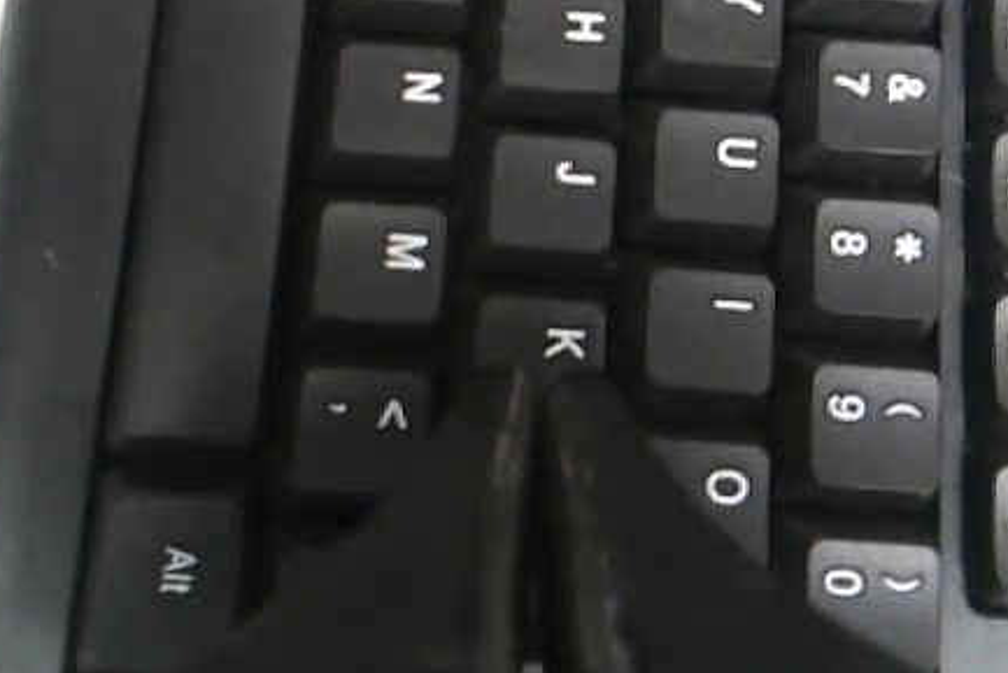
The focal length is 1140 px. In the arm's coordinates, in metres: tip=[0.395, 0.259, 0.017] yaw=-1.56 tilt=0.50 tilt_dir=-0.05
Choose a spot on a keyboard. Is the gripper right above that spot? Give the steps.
Keyboard: at (687, 36)
Going straight down, the gripper lands at: (531, 498)
Gap right in the picture ~ 0.018 m
Gap up in the picture ~ 0.055 m
Picture right, in the arm's axes = (cos(yaw), sin(yaw)) = (cos(-1.56), sin(-1.56)) = (0.011, -1.000)
Picture up, in the arm's axes = (-sin(yaw), cos(yaw)) = (1.000, 0.011)
Move = gap right * picture right + gap up * picture up = 0.018 * (0.011, -1.000) + 0.055 * (1.000, 0.011) = (0.055, -0.017) m
New position = tip + move = (0.395, 0.259) + (0.055, -0.017) = (0.450, 0.242) m
Distance to move = sqrt(0.055**2 + (-0.017)**2) = 0.058 m
Lined up (within 0.02 m)? 0.058 >= 0.02, so no
